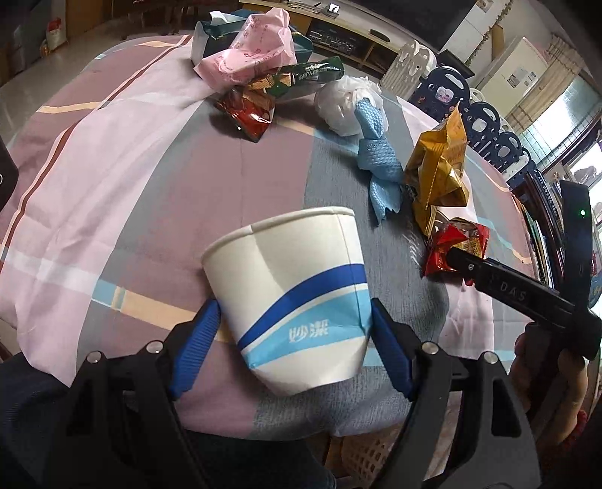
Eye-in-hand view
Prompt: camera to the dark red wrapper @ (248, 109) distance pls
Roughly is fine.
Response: 18 cm

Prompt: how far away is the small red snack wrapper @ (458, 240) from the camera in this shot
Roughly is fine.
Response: 17 cm

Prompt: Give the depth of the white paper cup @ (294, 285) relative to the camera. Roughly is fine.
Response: 10 cm

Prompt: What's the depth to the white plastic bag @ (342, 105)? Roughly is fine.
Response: 20 cm

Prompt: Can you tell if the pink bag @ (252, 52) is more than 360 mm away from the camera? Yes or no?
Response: no

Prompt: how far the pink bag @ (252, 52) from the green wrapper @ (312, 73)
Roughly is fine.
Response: 7 cm

